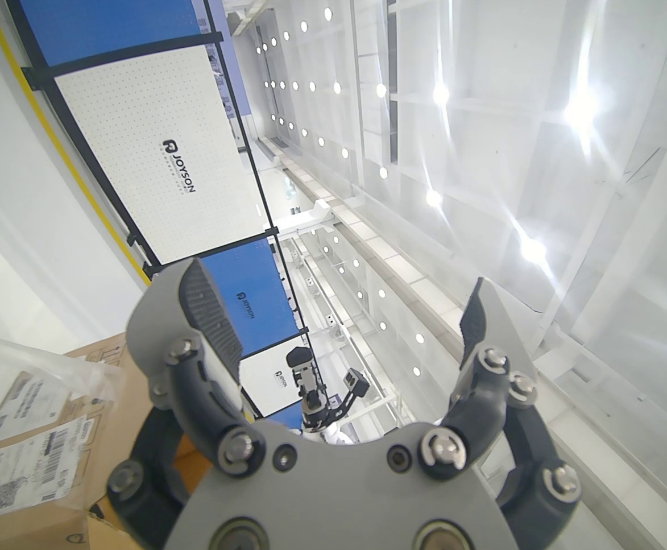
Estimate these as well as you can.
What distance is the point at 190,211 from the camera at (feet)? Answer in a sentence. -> I'd estimate 7.4 feet.
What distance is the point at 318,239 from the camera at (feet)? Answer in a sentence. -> I'd estimate 50.2 feet.
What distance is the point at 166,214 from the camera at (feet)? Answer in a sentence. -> I'd estimate 7.2 feet.
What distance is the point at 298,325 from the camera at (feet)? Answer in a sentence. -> I'd estimate 11.4 feet.
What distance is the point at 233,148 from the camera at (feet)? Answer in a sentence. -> I'd estimate 6.9 feet.
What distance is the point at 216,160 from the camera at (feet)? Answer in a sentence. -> I'd estimate 6.9 feet.
